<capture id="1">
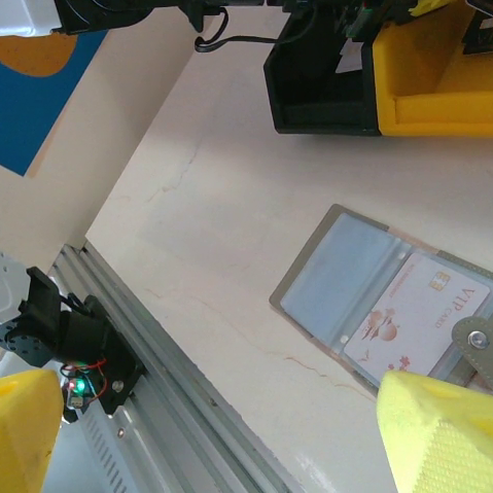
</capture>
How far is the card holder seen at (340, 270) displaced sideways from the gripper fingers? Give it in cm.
9.6 right
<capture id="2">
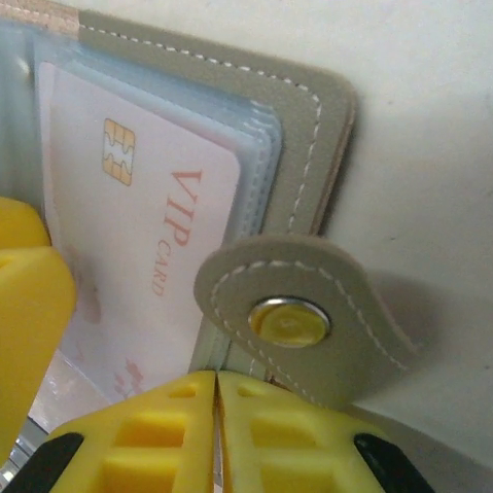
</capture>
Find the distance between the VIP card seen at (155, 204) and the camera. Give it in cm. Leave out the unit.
7.9
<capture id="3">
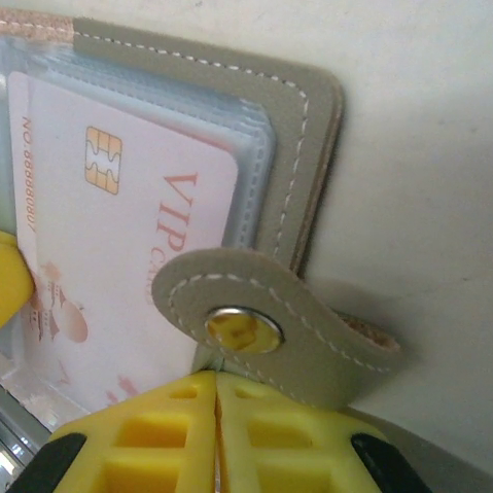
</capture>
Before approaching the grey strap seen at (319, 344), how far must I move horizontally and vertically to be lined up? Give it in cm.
1.4 right, then 3.4 up
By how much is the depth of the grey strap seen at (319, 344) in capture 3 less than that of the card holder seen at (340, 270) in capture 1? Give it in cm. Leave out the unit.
26.0
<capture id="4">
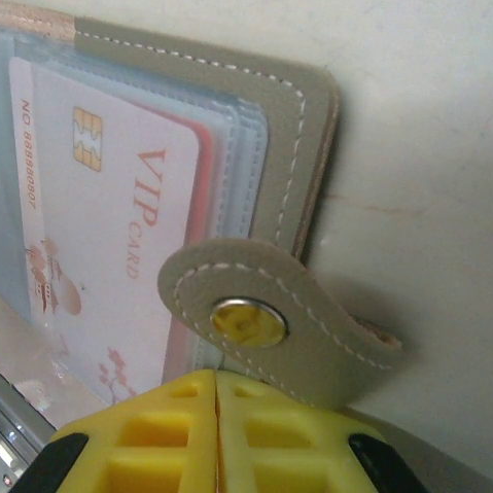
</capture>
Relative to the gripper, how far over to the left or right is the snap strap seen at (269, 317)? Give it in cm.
0.7 right
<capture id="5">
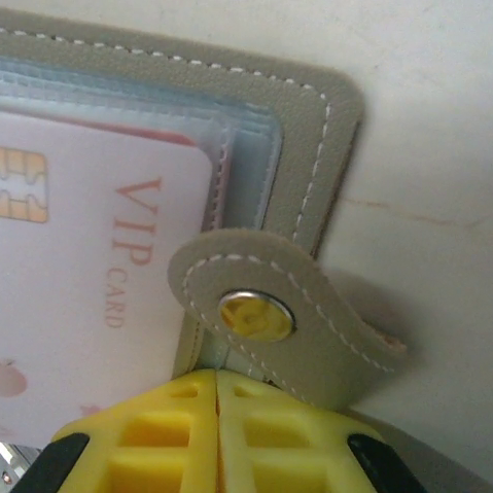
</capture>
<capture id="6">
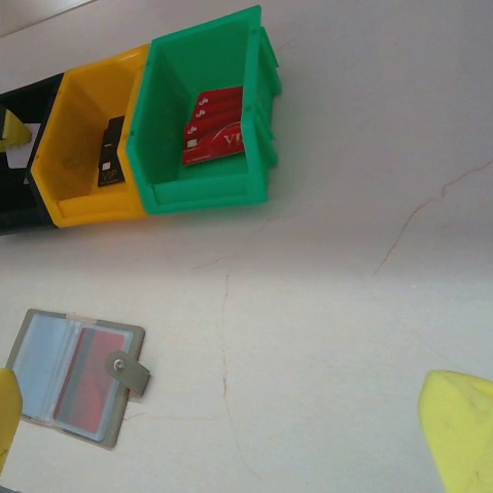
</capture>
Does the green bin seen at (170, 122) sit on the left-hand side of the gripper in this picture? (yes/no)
yes
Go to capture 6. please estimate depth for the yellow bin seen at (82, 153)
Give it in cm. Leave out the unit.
47.0
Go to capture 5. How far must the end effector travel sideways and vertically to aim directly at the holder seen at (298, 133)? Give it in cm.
1.1 right, then 6.0 up
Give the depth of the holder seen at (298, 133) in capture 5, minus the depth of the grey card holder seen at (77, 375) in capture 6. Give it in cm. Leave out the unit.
-31.5
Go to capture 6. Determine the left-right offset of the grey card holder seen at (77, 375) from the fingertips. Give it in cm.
13.1 left
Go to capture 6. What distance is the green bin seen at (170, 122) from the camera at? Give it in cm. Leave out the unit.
41.9
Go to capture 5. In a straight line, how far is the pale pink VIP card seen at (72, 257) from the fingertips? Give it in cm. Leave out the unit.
4.7
